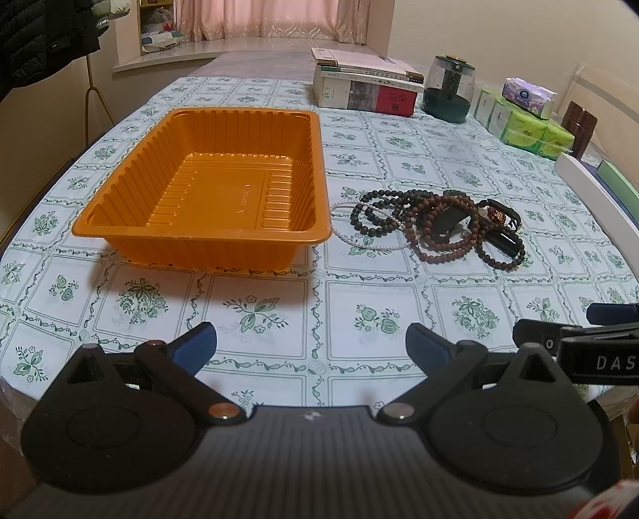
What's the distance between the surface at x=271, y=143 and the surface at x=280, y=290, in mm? about 228 mm
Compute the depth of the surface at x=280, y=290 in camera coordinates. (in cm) about 24.7 cm
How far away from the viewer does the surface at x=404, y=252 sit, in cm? about 29.5 cm
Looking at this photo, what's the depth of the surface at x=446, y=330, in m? about 0.231 m
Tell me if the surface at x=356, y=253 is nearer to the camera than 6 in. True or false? false
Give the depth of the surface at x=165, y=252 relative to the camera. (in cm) about 22.1 cm
